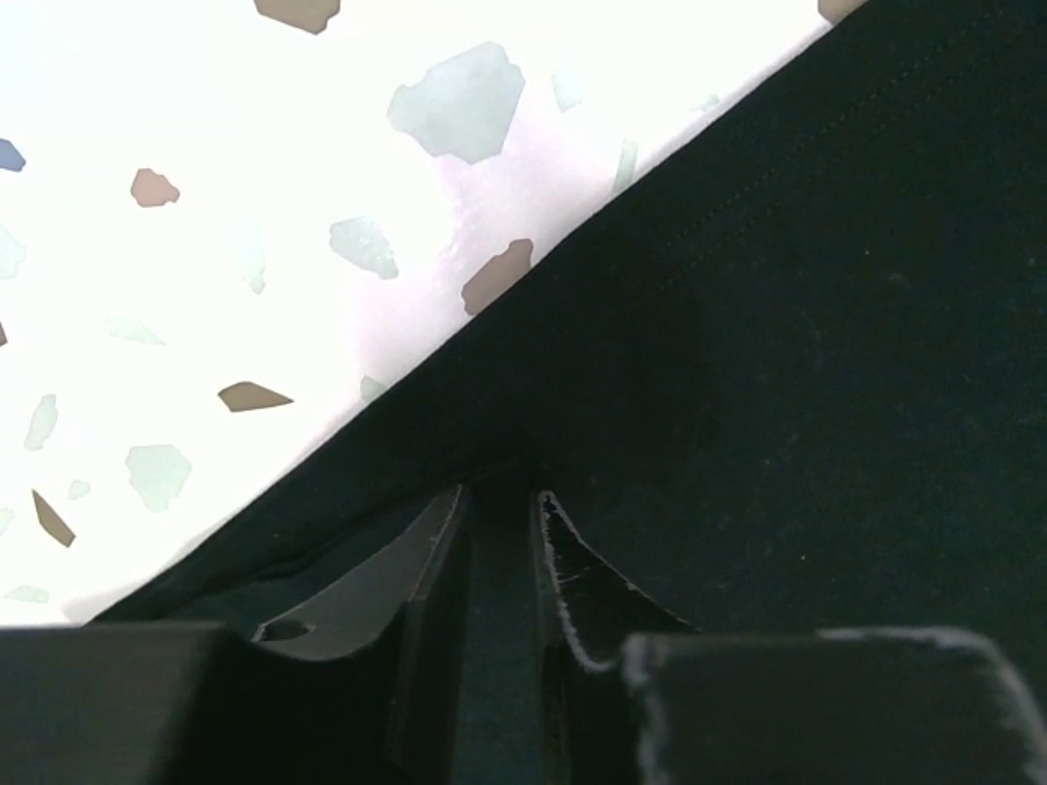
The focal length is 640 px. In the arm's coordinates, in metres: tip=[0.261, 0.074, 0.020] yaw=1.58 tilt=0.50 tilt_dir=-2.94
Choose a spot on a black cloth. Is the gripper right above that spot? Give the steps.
Black cloth: at (769, 376)
Spot straight below the gripper: (504, 484)
Gap right in the image ~ 0.060 m
Gap up in the image ~ 0.029 m
Image right, in the arm's axes = (cos(yaw), sin(yaw)) = (cos(1.58), sin(1.58)) = (-0.009, 1.000)
Image up, in the arm's axes = (-sin(yaw), cos(yaw)) = (-1.000, -0.009)
Move = gap right * image right + gap up * image up = 0.060 * (-0.009, 1.000) + 0.029 * (-1.000, -0.009) = (-0.030, 0.060) m
Target = tip + move = (0.261, 0.074) + (-0.030, 0.060) = (0.231, 0.134) m
Length of the move = sqrt((-0.030)**2 + 0.060**2) = 0.067 m
Lined up (within 0.02 m)? 0.067 >= 0.02, so no
